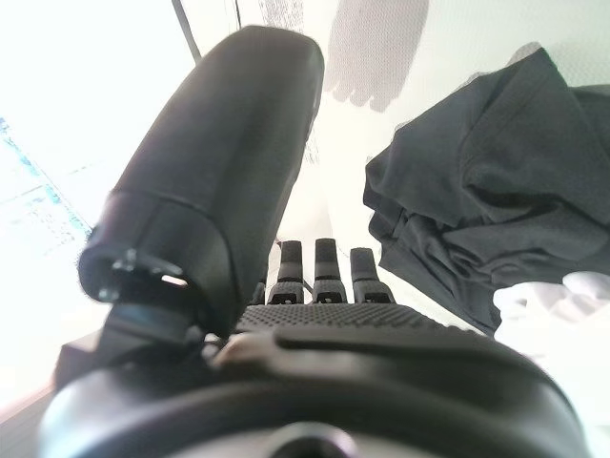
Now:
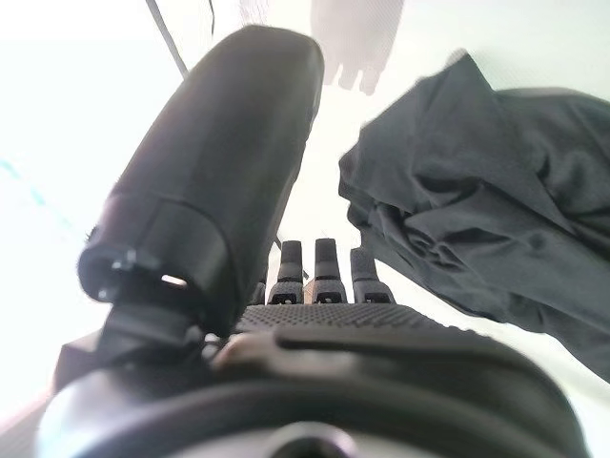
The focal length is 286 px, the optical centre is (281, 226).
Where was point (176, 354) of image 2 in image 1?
on the gripper
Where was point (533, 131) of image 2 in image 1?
out of view
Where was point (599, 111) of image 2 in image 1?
out of view
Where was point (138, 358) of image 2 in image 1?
on the gripper
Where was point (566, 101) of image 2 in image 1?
out of view
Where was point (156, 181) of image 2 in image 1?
on the gripper
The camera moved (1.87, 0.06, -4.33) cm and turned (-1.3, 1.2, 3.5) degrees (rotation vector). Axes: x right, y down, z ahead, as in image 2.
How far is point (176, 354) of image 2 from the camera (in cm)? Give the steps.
Match in image 1: it moves with the camera, so can't triangulate
Depth by eye ≈ 4.7 cm
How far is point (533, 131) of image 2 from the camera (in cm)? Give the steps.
Match in image 1: out of view, so can't triangulate
Depth by eye ≈ 23.6 cm
